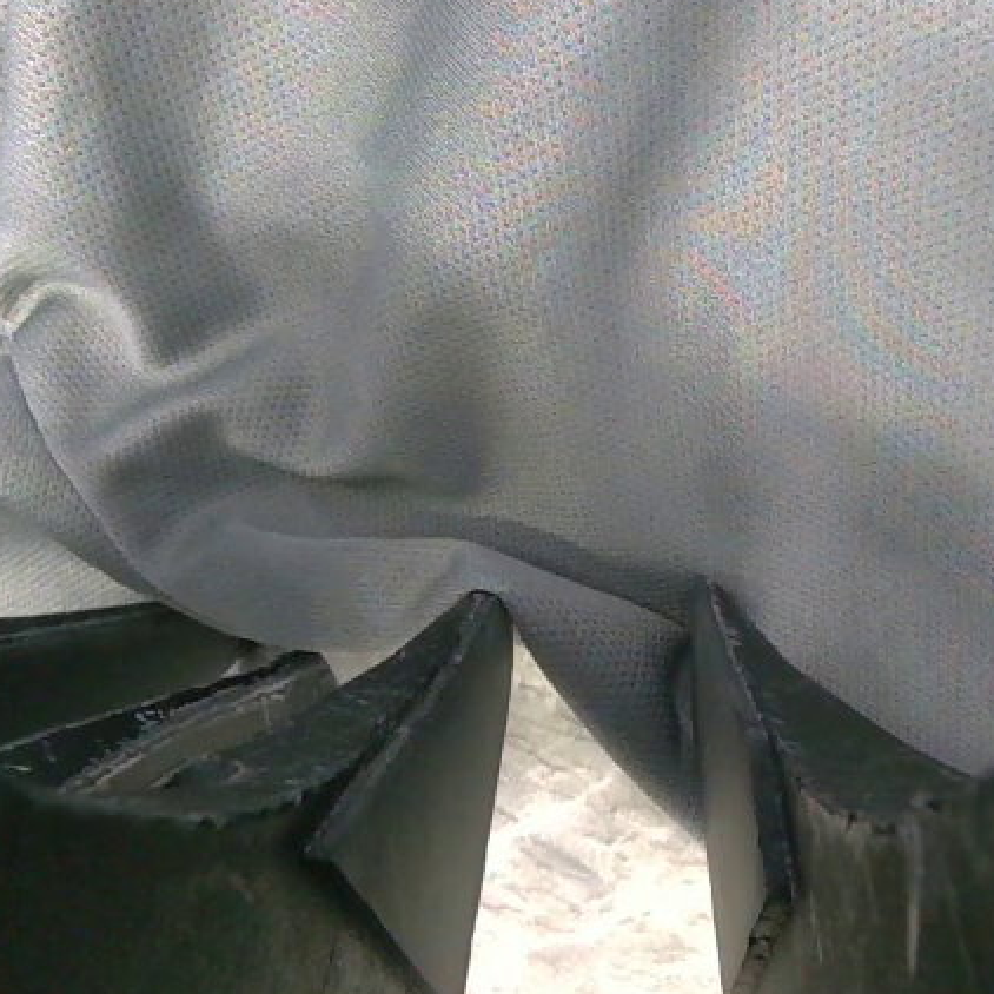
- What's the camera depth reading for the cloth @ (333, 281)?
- ~14.2 centimeters
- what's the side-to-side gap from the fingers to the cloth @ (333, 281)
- 4.1 centimeters to the left
